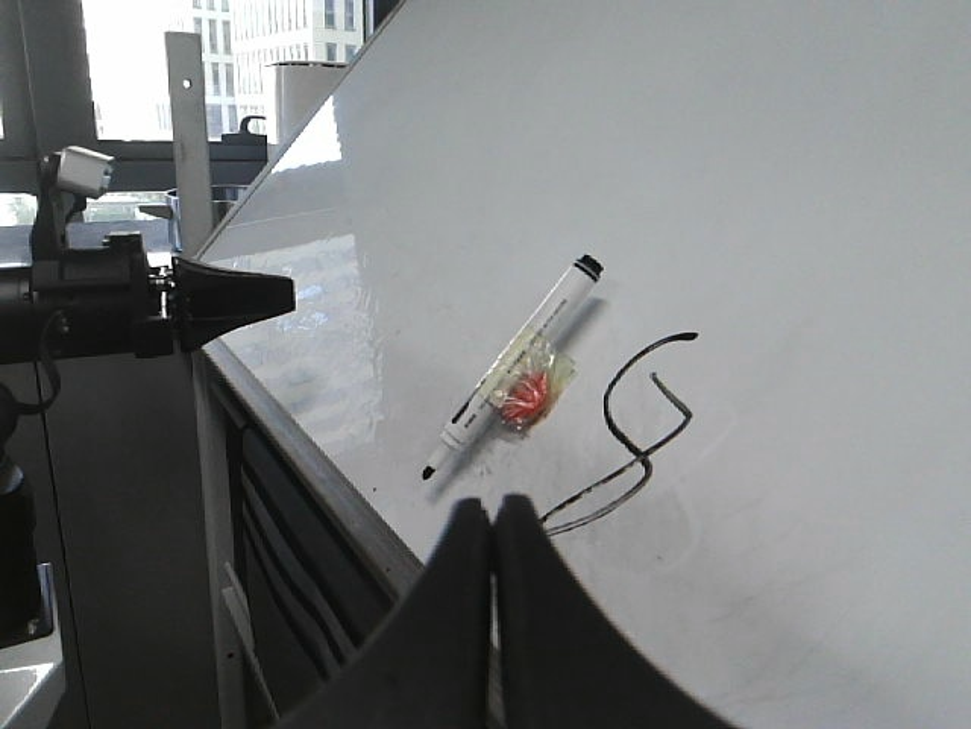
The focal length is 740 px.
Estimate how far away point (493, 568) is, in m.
0.089
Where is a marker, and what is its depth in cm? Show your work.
Position in the image: (551, 318)
Edges: (423, 479), (595, 260)
Apparent span = sqrt((595 - 423)^2 + (479 - 260)^2) = 278 px
Actual span ≈ 14.4 cm
Depth = focal length * actual span / apparent span = 740 * 14.4 / 278 = 38.3 cm
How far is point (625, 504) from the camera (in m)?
0.305
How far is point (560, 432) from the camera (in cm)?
35.2
